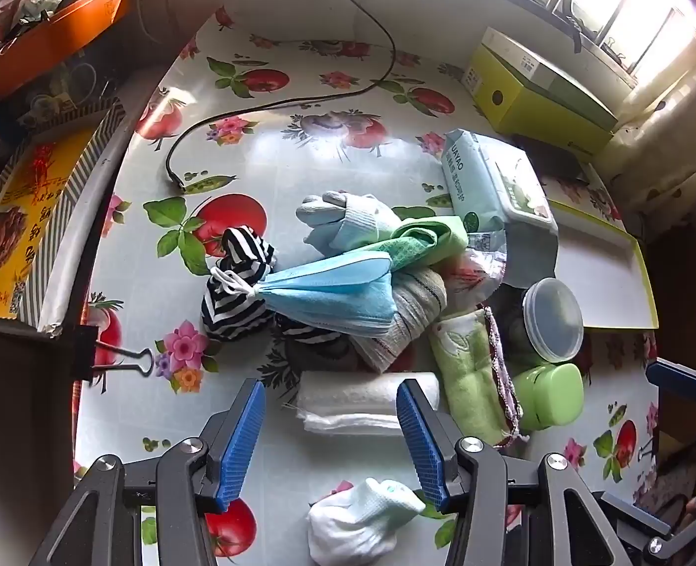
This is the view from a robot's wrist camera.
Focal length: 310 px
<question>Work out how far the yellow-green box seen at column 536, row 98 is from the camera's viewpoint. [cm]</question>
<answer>32.0 cm</answer>
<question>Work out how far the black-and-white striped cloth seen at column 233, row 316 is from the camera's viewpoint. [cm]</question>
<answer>20.5 cm</answer>
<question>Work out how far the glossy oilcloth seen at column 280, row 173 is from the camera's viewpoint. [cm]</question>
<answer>28.6 cm</answer>
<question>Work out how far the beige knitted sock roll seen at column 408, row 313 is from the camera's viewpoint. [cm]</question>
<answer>20.5 cm</answer>
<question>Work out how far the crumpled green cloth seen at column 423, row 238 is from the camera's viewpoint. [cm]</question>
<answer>20.7 cm</answer>
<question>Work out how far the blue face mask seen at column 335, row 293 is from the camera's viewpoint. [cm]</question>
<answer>18.4 cm</answer>
